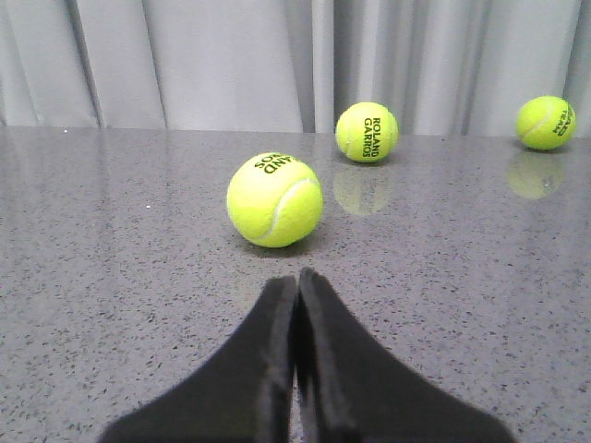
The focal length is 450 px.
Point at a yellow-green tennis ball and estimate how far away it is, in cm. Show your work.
Position in the image: (366, 129)
Endpoints: (335, 132), (397, 132)
Span in pixels = 397 - 335 = 62 px
Real span ~ 6.9 cm
Depth = focal length * real span / span in pixels = 450 * 6.9 / 62 = 50.1 cm
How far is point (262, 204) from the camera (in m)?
0.30
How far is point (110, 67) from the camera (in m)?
0.64
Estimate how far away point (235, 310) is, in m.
0.26
